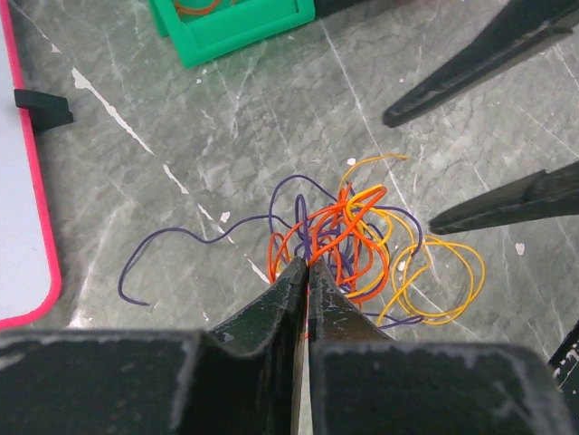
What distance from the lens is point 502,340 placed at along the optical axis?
289 mm

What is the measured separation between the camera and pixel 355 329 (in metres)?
0.08

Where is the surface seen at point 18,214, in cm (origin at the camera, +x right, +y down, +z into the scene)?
(-17.4, -0.2, 26.7)

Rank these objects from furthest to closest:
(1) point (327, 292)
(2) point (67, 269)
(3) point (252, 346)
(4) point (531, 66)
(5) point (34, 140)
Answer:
1. (4) point (531, 66)
2. (5) point (34, 140)
3. (2) point (67, 269)
4. (1) point (327, 292)
5. (3) point (252, 346)

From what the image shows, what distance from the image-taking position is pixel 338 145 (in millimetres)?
328

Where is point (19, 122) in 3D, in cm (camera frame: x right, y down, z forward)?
(-18.5, -6.5, 28.6)

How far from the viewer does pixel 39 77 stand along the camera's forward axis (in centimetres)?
32.8

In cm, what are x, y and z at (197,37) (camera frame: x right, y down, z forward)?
(-6.8, -13.5, 30.0)

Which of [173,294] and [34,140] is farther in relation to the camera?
[34,140]

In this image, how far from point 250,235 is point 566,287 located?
0.869 ft

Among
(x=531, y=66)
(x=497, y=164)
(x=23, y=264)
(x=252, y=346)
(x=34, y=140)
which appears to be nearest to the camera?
(x=252, y=346)

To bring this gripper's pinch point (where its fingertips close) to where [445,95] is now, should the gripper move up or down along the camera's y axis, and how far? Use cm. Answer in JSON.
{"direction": "up", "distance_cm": 5.4}

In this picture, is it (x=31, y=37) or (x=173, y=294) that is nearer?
(x=173, y=294)

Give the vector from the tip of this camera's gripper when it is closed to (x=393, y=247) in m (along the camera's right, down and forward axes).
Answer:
(0.076, 0.006, 0.156)

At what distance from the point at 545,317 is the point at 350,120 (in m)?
0.23

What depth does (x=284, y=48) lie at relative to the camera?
1.156 ft

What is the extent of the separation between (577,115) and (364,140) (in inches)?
8.69

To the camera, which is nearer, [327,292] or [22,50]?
[327,292]

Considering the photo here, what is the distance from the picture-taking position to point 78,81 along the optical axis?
1.081 ft

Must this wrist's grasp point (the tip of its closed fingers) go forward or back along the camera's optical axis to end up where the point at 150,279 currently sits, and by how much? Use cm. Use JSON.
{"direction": "forward", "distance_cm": 13.9}

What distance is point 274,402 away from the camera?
61 mm

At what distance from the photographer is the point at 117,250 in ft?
0.96

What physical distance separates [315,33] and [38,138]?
0.805 ft

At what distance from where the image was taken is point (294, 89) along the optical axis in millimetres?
341

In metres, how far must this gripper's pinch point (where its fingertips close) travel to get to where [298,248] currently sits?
0.15

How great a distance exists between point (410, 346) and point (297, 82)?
1.104 feet

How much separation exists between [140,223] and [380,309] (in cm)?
19.0
